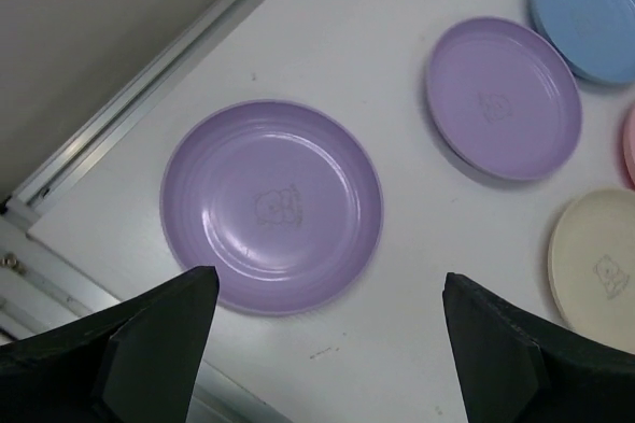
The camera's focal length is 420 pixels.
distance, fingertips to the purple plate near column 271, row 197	26.3 cm
